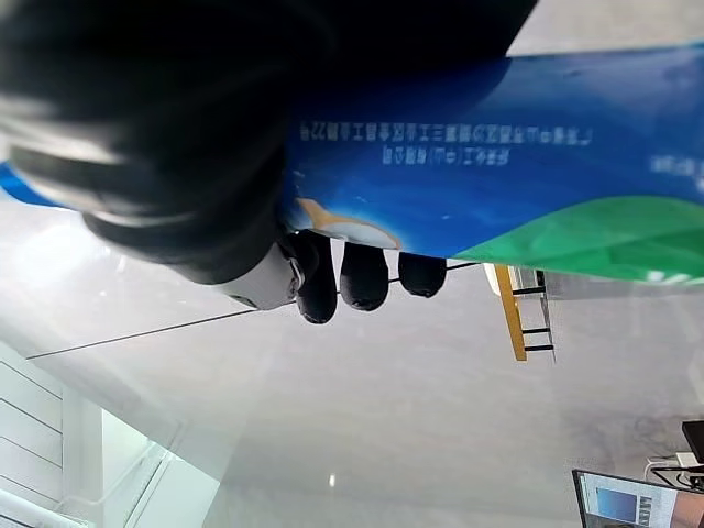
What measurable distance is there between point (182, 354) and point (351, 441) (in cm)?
64.9

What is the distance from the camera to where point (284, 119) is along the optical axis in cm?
7.2

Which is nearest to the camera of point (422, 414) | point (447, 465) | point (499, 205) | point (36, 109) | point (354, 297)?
point (36, 109)

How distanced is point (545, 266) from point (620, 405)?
88.0 cm

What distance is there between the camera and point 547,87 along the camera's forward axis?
0.196 feet

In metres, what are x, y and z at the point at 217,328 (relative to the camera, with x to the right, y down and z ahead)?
(-0.321, 0.129, 0.940)

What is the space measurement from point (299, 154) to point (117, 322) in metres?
1.144

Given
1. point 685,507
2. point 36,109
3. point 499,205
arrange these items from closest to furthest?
point 36,109
point 499,205
point 685,507

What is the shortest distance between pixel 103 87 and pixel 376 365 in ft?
2.850

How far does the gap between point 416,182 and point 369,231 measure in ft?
0.054

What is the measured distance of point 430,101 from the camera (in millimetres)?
67

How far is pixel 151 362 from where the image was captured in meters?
1.218

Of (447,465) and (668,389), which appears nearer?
(668,389)

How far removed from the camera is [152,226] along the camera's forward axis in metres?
0.065

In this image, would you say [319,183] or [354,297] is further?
[354,297]

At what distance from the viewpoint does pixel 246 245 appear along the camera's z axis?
3.28 inches

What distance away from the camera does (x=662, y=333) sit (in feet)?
1.876

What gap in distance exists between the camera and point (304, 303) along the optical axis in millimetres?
141

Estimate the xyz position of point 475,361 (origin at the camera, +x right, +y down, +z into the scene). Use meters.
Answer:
(0.304, 0.175, 0.756)

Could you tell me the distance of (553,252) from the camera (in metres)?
0.066

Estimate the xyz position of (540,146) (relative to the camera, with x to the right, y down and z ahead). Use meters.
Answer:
(0.036, -0.024, 0.061)

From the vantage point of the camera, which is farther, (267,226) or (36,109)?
(267,226)

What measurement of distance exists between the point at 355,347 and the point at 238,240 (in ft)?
2.558
